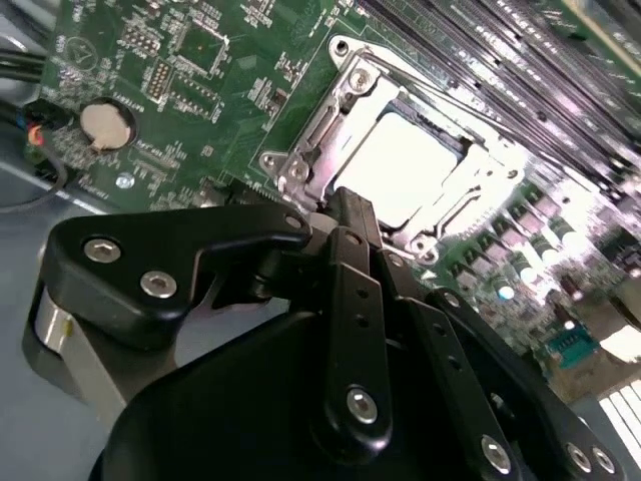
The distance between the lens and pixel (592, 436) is 8 centimeters.
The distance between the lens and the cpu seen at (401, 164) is 17 centimeters.
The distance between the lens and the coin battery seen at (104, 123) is 16 centimeters.
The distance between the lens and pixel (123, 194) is 19 centimeters.
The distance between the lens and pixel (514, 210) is 19 centimeters.
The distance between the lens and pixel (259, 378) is 7 centimeters.
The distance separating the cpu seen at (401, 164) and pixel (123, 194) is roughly 13 centimeters.
